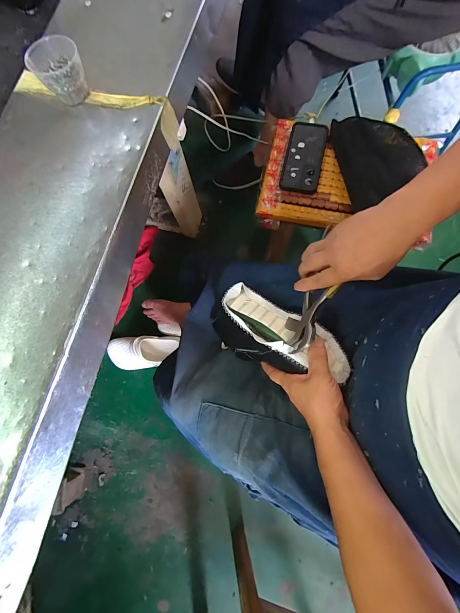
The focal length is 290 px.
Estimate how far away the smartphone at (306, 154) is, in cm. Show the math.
Edges: (310, 123), (295, 192)
Actual size parallel to the image plane ≈ 15.5 cm
Apparent size = √((310 − 295)² + (192 − 123)²) = 71 px
Distance from the camera = focal length × actual size / apparent size = 290 × 15.5 / 71 = 63.3 cm
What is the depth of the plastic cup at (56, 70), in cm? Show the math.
Edges: (32, 44), (87, 97)
Actual size parallel to the image plane ≈ 10.1 cm
Apparent size = √((87 − 32)² + (97 − 44)²) = 76 px
Distance from the camera = focal length × actual size / apparent size = 290 × 10.1 / 76 = 38.5 cm
